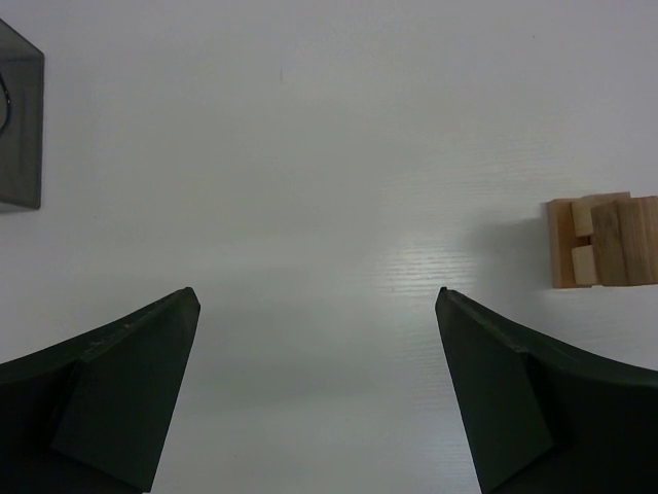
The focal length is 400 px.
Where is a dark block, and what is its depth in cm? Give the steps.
Location: (22, 61)
Endpoints: (22, 37), (22, 209)
Span in pixels = 209 - 37 = 172 px
True span ≈ 15.2 cm
Distance = focal length * true span / span in pixels = 400 * 15.2 / 172 = 35.3 cm
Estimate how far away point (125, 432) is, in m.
0.097
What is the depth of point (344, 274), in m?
0.347
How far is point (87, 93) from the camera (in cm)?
37.3
